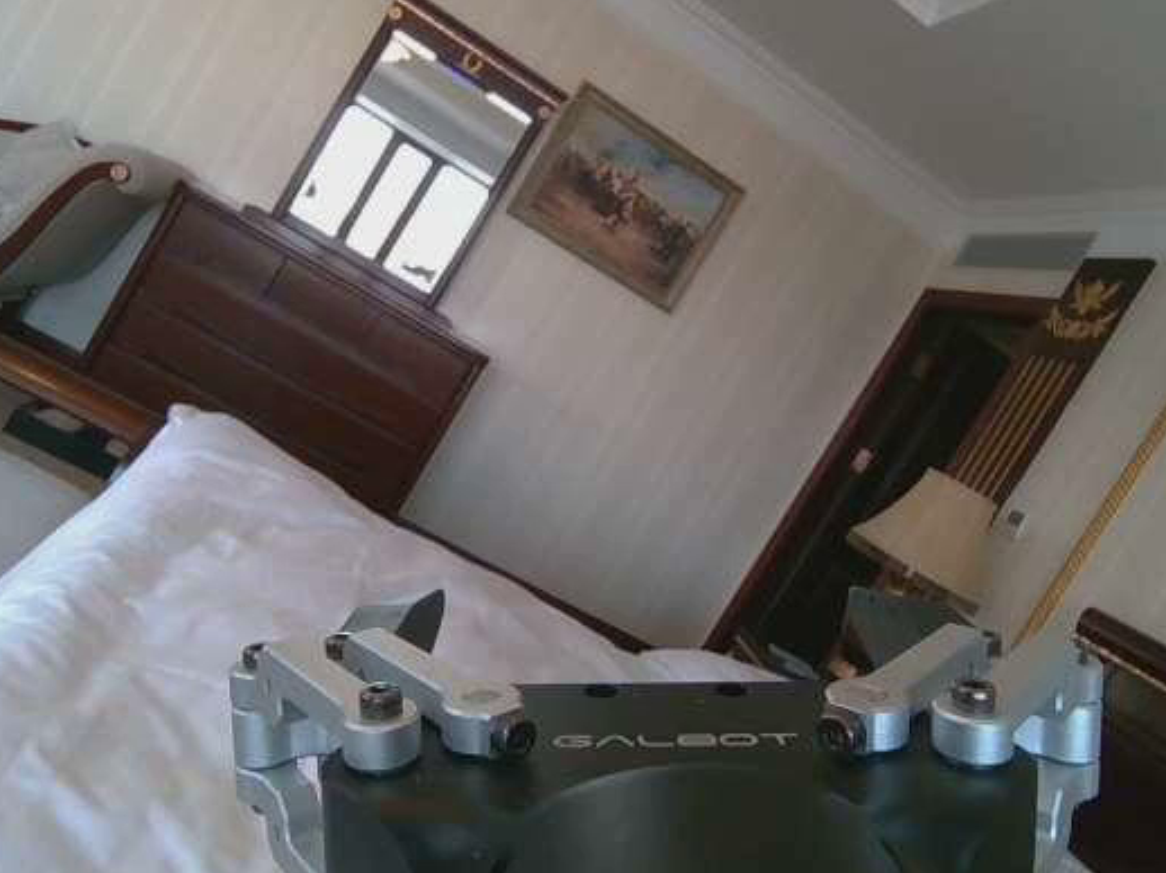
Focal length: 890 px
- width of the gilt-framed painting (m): 0.79
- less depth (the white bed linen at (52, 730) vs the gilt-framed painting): white bed linen
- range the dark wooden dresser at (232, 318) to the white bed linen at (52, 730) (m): 2.39
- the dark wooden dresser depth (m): 2.88
